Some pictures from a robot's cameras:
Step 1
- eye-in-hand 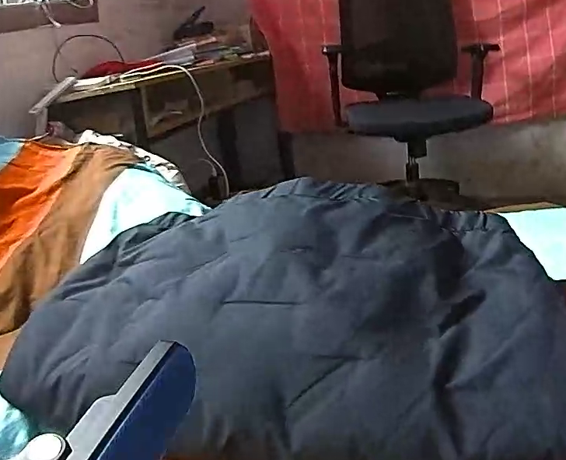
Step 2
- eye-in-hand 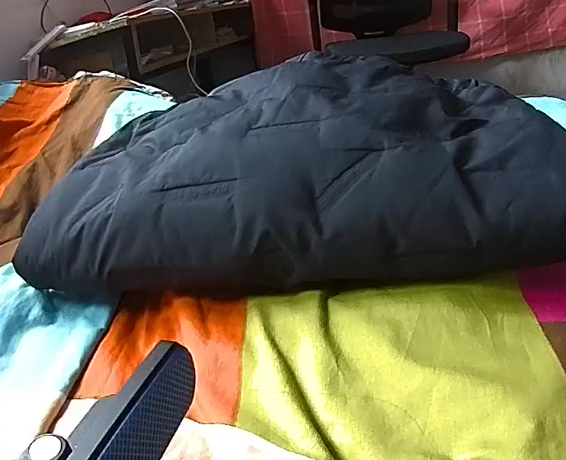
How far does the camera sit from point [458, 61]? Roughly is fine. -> Its depth is about 1855 millimetres.
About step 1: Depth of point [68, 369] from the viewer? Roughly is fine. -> I'd estimate 377 millimetres.
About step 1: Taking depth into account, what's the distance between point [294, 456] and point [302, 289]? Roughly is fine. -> That's roughly 122 millimetres.
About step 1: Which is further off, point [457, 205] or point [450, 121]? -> Looks like point [457, 205].
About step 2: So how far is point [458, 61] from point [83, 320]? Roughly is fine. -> Around 1885 millimetres, point to point.
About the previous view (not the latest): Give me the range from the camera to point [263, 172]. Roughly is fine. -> The depth is 2291 millimetres.
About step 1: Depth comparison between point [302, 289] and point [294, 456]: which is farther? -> My answer is point [302, 289].
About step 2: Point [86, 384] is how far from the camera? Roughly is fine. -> It's roughly 354 millimetres from the lens.
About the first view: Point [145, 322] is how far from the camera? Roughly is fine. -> That's 374 millimetres.
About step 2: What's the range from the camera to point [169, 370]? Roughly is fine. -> That's 99 millimetres.
